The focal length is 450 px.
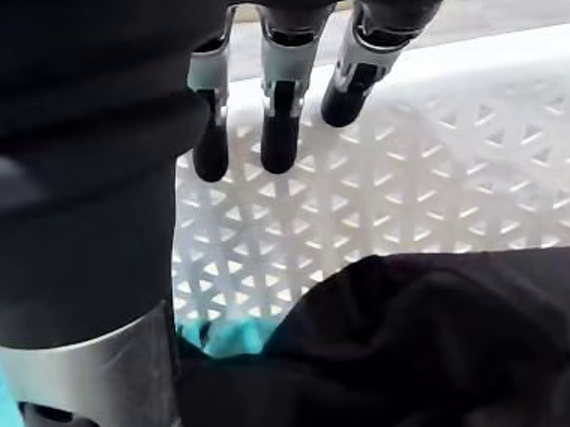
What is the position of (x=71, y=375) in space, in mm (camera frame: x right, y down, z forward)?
(-31, 23, 60)

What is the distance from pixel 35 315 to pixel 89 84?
31 millimetres

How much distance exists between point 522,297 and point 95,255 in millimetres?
142

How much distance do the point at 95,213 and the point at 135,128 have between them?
0.037ft

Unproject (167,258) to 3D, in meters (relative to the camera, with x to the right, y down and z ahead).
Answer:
(-0.017, 0.007, 0.066)

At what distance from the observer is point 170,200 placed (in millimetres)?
63

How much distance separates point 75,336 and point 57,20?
40 millimetres

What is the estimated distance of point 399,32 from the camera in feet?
0.362

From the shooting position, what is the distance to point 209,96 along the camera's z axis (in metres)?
0.131

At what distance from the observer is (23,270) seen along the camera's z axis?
0.168 feet

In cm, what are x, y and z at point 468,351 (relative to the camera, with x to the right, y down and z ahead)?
(5.5, 4.2, 14.8)

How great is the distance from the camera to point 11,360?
0.059m

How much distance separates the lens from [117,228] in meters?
0.054

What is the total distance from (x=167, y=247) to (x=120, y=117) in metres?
0.023

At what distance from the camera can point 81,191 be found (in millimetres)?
47

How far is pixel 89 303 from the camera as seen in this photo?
0.056 meters

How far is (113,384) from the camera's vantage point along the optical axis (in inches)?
2.49
